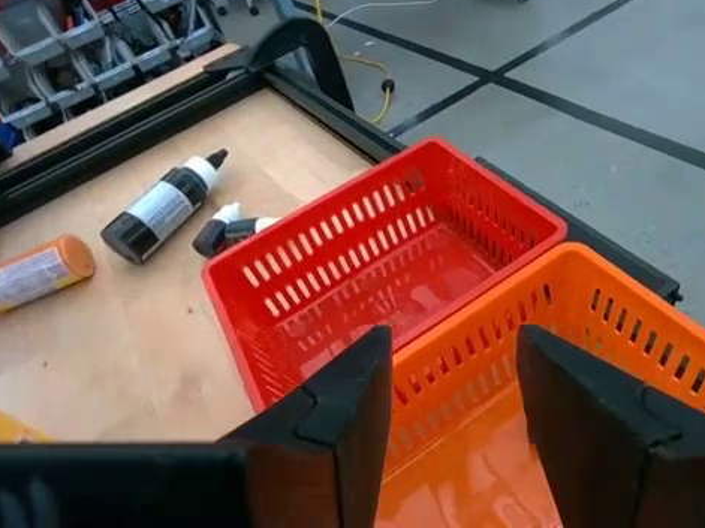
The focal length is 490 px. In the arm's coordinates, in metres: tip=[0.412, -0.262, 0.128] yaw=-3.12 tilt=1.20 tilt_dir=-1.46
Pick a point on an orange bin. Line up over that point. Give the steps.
Orange bin: at (656, 337)
Where the gripper would land: (505, 525)
Error right in the image ≈ 0.067 m
Error up in the image ≈ 0.045 m
Image right, in the arm's axes = (cos(yaw), sin(yaw)) = (cos(-3.12), sin(-3.12)) = (-1.000, -0.022)
Image up, in the arm's axes = (-sin(yaw), cos(yaw)) = (0.022, -1.000)
Move = error right × image right + error up × image up = 0.067 × (-1.000, -0.022) + 0.045 × (0.022, -1.000) = (-0.066, -0.046) m
Goal = tip + move = (0.412, -0.262) + (-0.066, -0.046) = (0.346, -0.308) m
Length of the move = √((-0.066)² + (-0.046)²) = 0.080 m
Lined up before moving (within 0.02 m)? 0.080 ≥ 0.02, so no
